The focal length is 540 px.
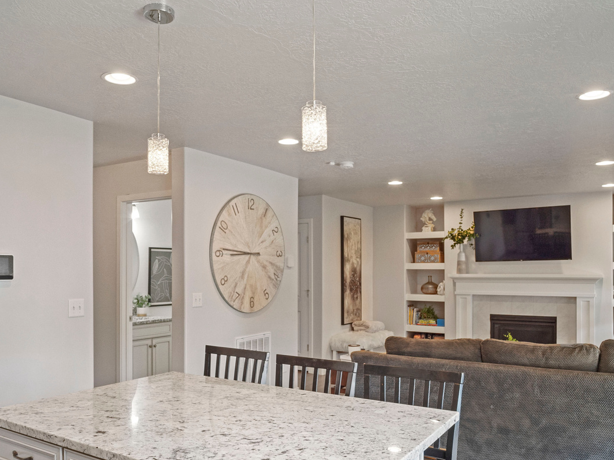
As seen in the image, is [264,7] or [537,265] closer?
[264,7]

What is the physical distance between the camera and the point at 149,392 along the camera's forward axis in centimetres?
215

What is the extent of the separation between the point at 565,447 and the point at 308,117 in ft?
9.10

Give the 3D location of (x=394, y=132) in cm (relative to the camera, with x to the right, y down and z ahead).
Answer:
(62, -67, 394)

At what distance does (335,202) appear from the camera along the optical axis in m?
7.34

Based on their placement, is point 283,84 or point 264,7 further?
point 283,84

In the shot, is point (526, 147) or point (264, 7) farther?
point (526, 147)

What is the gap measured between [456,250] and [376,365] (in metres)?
5.98

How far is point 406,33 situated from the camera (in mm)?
2322

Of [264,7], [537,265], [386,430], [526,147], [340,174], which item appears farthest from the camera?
[537,265]

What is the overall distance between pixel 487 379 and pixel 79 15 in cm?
300

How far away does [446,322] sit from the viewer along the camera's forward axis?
770 centimetres

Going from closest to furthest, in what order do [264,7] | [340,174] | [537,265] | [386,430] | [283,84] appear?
1. [386,430]
2. [264,7]
3. [283,84]
4. [340,174]
5. [537,265]

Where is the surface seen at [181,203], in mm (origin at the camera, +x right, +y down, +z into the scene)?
(-988, -195, 4288)

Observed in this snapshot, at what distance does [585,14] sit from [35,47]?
7.41ft

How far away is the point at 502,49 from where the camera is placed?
98.7 inches

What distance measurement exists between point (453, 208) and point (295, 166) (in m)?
3.42

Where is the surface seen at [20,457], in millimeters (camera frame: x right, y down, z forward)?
(-916, 729, 1659)

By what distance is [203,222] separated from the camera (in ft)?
14.6

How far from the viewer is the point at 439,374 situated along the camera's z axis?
6.82ft

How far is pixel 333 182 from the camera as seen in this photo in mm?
6092

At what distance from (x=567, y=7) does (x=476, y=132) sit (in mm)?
1865

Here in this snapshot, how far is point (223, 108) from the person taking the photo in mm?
3332
